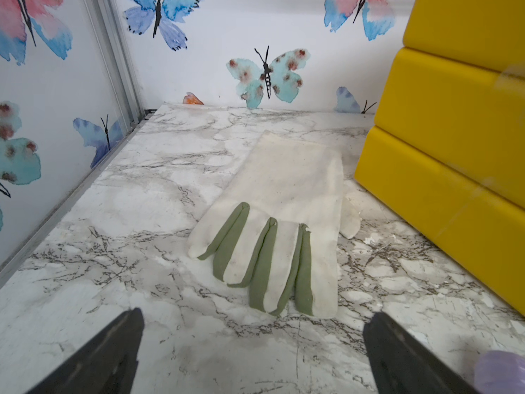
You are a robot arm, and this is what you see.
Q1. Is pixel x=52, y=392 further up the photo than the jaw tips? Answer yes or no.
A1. No

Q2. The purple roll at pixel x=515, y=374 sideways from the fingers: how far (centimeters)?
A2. 15.9 centimeters right

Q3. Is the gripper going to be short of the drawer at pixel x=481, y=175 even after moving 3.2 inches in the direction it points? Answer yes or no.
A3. Yes

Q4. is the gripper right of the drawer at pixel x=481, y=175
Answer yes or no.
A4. No

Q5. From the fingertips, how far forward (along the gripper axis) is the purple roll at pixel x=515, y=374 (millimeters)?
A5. 17 millimeters

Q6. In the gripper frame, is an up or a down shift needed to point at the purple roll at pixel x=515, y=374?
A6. Down

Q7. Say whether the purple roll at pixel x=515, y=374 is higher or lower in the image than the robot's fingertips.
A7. Lower

